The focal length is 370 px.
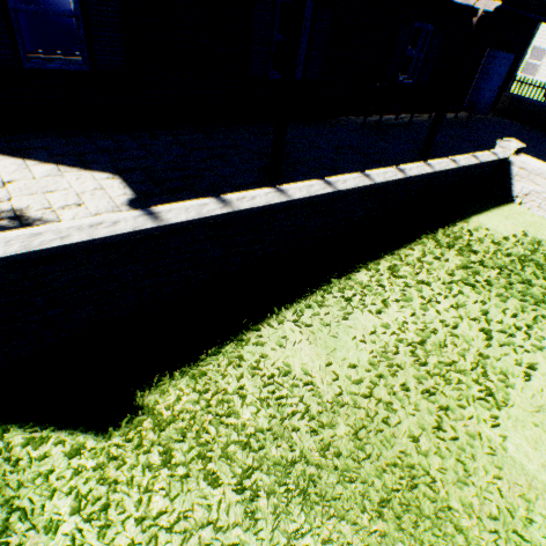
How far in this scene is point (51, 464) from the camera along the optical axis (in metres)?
3.08

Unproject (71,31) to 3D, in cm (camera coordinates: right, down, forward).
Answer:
(-581, -697, 1163)

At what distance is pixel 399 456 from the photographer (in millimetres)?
3212

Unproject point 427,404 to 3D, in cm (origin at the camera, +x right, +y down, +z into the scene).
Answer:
(163, 138, 371)

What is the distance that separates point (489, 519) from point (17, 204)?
6306 millimetres

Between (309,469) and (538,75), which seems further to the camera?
(538,75)

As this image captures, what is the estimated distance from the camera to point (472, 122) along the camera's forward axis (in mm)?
14098

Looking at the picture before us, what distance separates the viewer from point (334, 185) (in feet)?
16.6

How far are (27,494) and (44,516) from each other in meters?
0.24

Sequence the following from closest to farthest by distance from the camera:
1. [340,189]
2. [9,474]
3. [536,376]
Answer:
[9,474]
[536,376]
[340,189]

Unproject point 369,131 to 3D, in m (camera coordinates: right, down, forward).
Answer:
(2.79, -4.00, 10.67)

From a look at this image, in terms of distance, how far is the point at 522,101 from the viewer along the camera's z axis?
1583 cm

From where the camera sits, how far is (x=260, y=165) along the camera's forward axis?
7.37m

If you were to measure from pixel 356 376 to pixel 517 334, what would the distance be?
93.6 inches

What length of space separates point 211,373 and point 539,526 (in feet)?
10.6

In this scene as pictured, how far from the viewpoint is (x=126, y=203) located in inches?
216

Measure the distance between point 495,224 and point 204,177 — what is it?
551 cm

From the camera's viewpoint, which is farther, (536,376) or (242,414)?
(536,376)

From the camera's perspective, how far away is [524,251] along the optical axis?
20.0 feet

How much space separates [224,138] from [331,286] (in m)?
4.91

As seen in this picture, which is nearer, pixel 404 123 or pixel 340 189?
pixel 340 189

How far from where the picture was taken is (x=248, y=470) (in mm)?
3127

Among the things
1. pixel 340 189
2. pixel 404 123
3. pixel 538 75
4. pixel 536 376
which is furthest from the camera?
pixel 538 75
